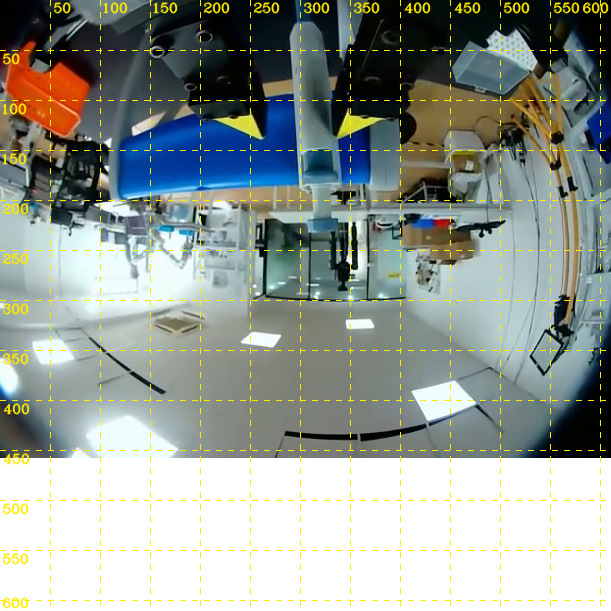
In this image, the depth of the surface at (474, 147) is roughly 134 centimetres.
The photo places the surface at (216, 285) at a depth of 441 centimetres.
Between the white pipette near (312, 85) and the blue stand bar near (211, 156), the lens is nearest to the white pipette.
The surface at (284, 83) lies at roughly 118 centimetres from the camera.
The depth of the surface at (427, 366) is 208 centimetres.
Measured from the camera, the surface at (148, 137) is 16 centimetres away.
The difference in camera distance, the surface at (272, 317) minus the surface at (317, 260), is -104 centimetres.
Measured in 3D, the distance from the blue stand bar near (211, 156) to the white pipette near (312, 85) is 10 centimetres.
